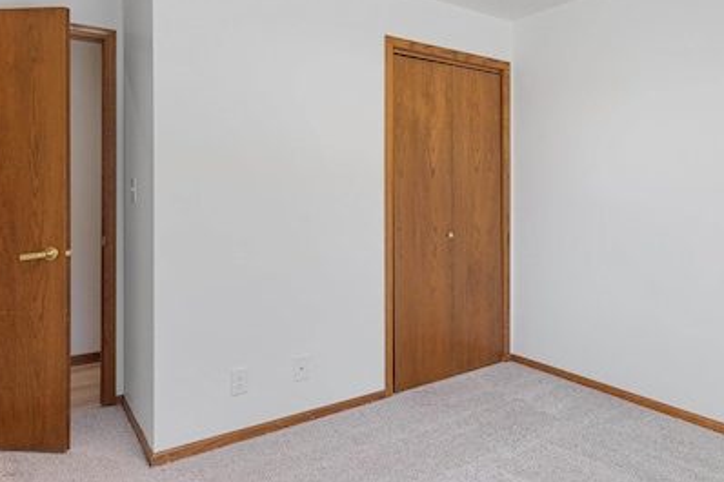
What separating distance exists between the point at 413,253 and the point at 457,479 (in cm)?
141

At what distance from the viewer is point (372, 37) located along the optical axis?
3057 millimetres

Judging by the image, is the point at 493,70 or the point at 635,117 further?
the point at 493,70

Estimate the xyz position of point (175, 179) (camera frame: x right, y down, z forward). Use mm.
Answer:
(-826, -291, 2576)

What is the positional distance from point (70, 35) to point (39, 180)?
2.60 ft

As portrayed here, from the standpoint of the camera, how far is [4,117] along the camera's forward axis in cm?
274

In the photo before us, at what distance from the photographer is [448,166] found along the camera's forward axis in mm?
3473

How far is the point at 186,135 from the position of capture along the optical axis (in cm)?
258

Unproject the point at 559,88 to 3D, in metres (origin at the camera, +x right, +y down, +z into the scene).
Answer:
(1.30, -1.00, 3.33)

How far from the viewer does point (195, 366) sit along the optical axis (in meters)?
2.69

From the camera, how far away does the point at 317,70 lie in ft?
9.48

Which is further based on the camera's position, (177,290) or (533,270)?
(533,270)

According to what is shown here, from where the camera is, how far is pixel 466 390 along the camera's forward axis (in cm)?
334

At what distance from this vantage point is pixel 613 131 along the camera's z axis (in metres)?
3.01

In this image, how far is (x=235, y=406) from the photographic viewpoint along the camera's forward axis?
2.80m

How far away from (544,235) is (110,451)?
2.69 m

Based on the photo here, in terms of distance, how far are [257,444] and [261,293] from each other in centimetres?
72

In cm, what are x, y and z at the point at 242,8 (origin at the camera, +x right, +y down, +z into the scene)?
(-57, -114, 266)

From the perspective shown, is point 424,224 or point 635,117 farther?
point 424,224

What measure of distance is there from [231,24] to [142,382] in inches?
69.9

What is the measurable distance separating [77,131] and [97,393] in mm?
1878
